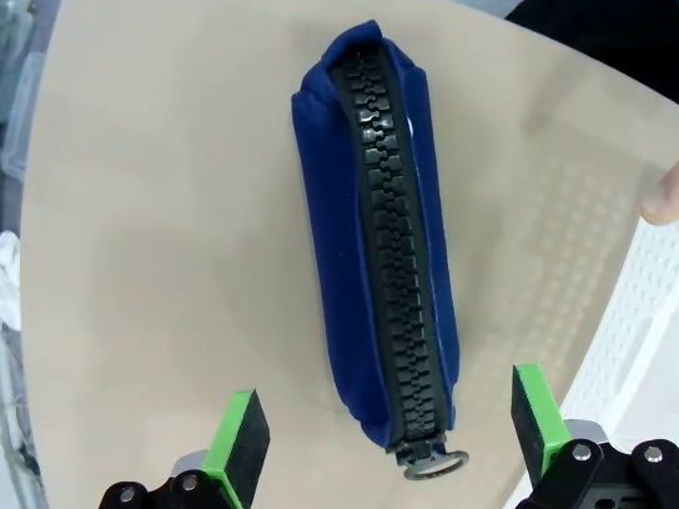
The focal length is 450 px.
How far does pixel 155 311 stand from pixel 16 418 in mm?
1770

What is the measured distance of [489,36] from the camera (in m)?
0.24

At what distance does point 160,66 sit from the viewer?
0.823 feet

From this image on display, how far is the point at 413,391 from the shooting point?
0.19m

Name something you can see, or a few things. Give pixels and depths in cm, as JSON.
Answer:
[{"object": "table", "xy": [162, 202], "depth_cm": 27.3}]

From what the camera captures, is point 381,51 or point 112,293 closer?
point 381,51

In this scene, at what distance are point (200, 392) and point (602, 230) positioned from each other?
302mm

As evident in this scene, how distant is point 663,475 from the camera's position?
0.07 metres

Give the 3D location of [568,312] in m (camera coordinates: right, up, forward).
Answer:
(0.156, -0.039, 0.281)

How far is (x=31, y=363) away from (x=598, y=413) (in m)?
0.43

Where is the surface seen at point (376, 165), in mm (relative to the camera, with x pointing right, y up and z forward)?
(14, 34, 169)

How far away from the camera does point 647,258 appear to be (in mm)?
241

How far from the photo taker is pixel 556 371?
29.3cm

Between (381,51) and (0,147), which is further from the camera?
(0,147)

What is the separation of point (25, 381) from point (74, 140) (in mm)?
217

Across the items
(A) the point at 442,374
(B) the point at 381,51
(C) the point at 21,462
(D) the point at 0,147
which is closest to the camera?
(B) the point at 381,51

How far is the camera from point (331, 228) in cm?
25.0

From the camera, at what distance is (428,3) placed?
234mm
